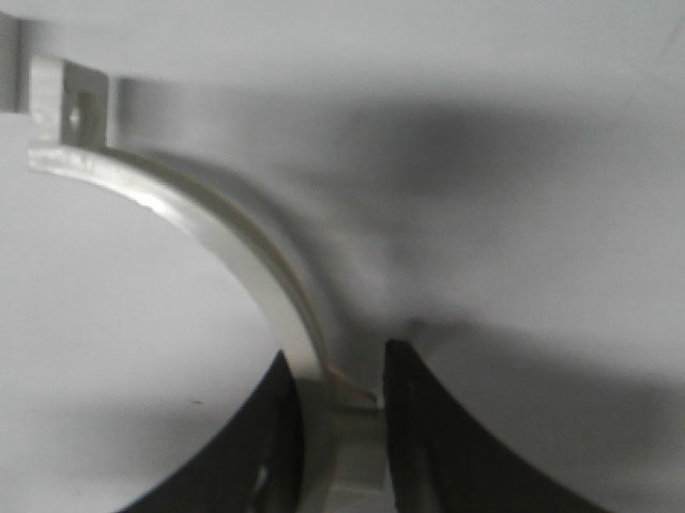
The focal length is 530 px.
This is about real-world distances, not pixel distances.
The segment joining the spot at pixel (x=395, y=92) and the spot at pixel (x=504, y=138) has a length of one inch.
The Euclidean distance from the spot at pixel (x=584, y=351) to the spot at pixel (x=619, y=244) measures one inch.
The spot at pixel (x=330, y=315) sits five inches from the camera.
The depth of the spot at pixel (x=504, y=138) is five inches.
